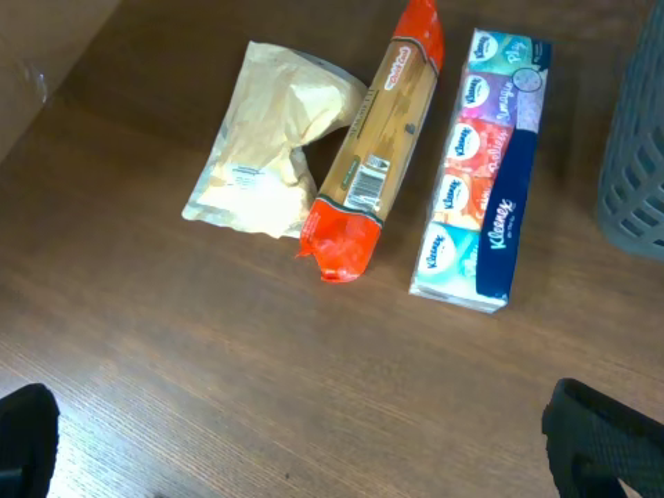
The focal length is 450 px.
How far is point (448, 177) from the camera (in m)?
0.39
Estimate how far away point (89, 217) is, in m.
0.48
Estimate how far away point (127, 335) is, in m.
0.43
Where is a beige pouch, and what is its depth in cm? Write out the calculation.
Location: (298, 97)
Edges: (243, 230), (311, 56)
Size in the image = sqrt((311 - 243)^2 + (230 - 56)^2) = 187 px
True size: about 19.5 cm
Depth = focal length * true size / size in the image = 450 * 19.5 / 187 = 46.9 cm
